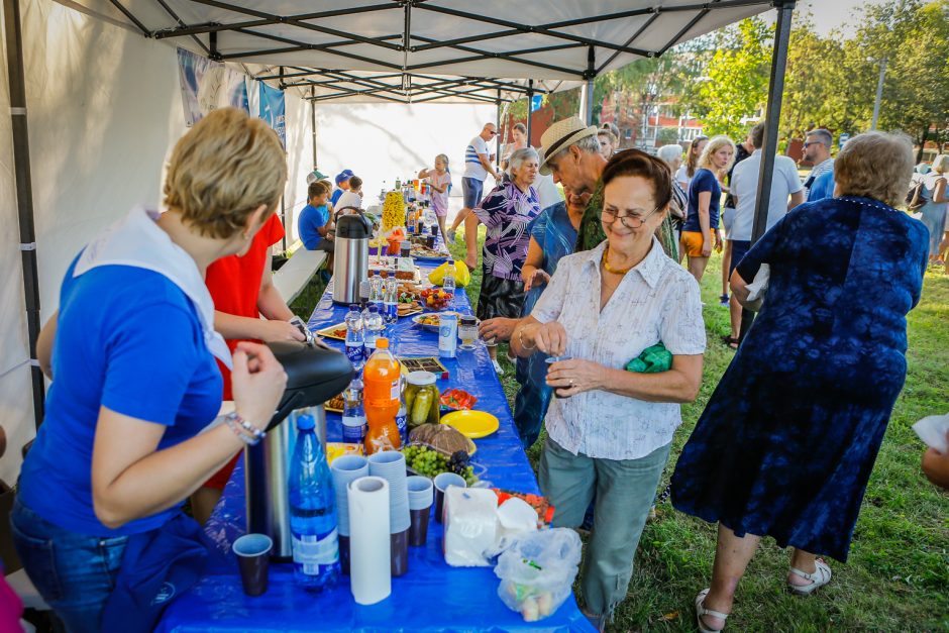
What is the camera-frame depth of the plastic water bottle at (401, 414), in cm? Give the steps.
Edges: (402, 374), (402, 444)
Real size across the line of sight ≈ 21.5 cm
Apparent size = 444 − 374 = 70 px
Focal length ≈ 610 px
Distance from the camera = focal length × real size ÷ apparent size = 610 × 21.5 ÷ 70 = 187.4 cm
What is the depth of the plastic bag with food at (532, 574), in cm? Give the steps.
Edges: (538, 529), (537, 620)
Real size across the line of sight ≈ 18.1 cm
Apparent size = √((538 − 537)² + (620 − 529)²) = 91 px
Distance from the camera = focal length × real size ÷ apparent size = 610 × 18.1 ÷ 91 = 121.3 cm
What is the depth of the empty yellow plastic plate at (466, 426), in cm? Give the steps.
Edges: (441, 422), (499, 422)
Real size across the line of sight ≈ 19.3 cm
Apparent size = 499 − 441 = 58 px
Distance from the camera = focal length × real size ÷ apparent size = 610 × 19.3 ÷ 58 = 203.0 cm
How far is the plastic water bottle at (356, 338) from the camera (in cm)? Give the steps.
Edges: (354, 304), (357, 373)
Real size across the line of sight ≈ 28.9 cm
Apparent size = √((357 − 354)² + (373 − 304)²) = 69 px
Distance from the camera = focal length × real size ÷ apparent size = 610 × 28.9 ÷ 69 = 255.5 cm
